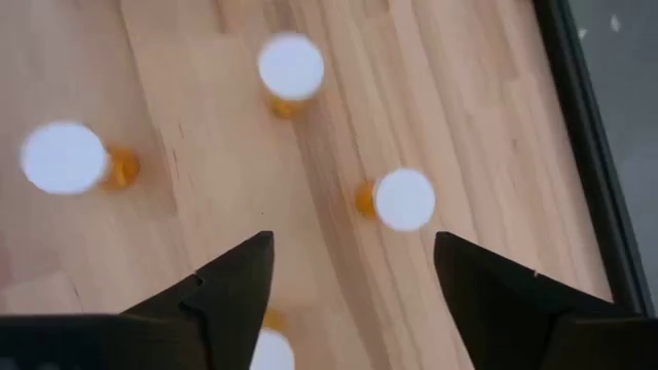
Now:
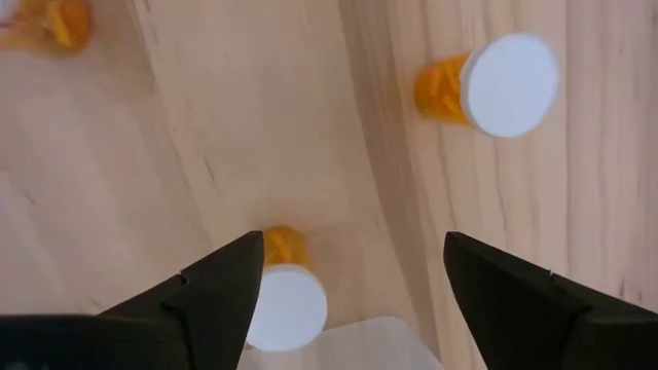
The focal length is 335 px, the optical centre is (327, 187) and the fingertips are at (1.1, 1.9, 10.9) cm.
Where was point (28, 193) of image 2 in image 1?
[75, 288]
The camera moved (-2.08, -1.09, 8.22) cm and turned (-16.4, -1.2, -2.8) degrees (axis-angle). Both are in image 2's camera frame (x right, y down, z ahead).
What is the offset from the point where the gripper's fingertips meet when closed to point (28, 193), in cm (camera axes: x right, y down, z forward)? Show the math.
In image 1: (75, 288)
Lens distortion: small
Without the rotation = (75, 288) rotated by (16.4, 1.2, 2.8) degrees = (93, 177)
Parallax in x = 93 − 28 = 65 px
Pixels from centre = 93 − 327 = -234 px
Depth = (focal length × move right − pixels from centre × move ahead) ÷ parallax = (335 × (-2.08) − (-234) × 8.22) ÷ 65 = (-696.8 − (-1923.48)) ÷ 65 = 1226.68 ÷ 65 = 18.9 cm
Right of the camera ≈ -17.1 cm
Down from the camera ≈ 0.3 cm
From the fingertips = (right, down, depth) − fingertips = (-17.1, 0.3, 18.9) − (1.1, 1.9, 10.9) = (-18.2, -1.6, 8.0) cm
Would closing now pinch that exact spot? no
